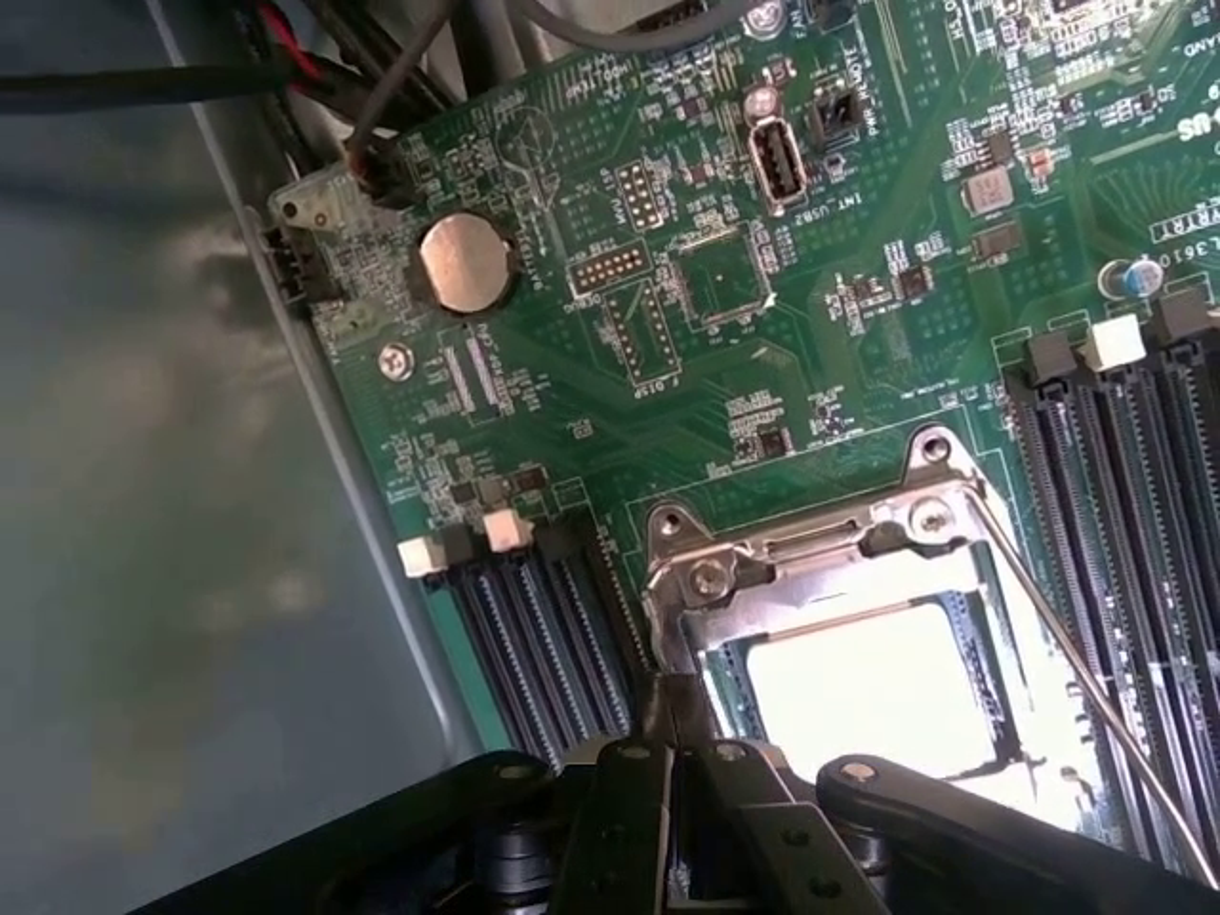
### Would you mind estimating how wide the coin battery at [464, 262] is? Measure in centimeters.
1.9 cm.

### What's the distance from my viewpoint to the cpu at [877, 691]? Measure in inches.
6.2 in.

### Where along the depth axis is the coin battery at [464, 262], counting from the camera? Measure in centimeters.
15.6 cm.

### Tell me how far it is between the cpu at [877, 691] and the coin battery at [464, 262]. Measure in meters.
0.125 m.

